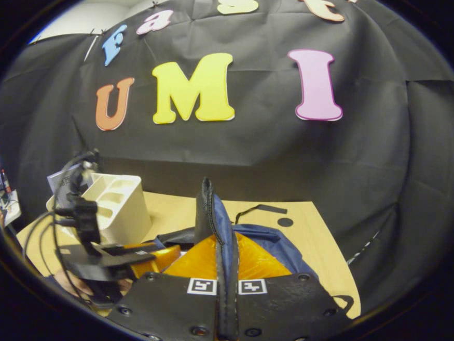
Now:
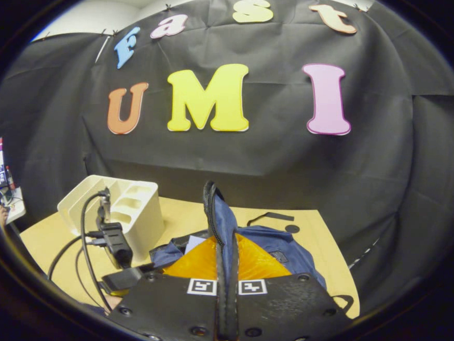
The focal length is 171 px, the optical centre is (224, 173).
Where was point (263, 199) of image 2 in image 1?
[253, 191]
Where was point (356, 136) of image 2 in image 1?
[349, 124]
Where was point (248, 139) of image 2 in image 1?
[235, 128]
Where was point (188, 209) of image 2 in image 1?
[176, 205]
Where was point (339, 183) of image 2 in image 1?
[333, 172]
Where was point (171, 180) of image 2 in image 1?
[158, 174]
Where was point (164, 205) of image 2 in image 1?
[152, 200]
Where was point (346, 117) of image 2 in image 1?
[337, 102]
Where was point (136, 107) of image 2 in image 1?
[123, 103]
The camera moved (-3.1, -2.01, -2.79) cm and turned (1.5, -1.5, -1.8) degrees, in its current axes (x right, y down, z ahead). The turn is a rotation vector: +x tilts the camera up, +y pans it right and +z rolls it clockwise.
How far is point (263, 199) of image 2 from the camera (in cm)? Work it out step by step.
Match in image 1: (253, 191)
Lens distortion: small
Corrected for the turn = (253, 191) rotated by (-1.5, 1.5, 1.8) degrees = (257, 197)
Parallax in x = 257 - 263 = -6 px, too small to triangulate
Depth by eye: about 68.3 cm
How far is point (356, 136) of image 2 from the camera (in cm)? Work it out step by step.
Match in image 1: (349, 124)
Lens distortion: too large to triangulate
Depth by eye: about 46.2 cm
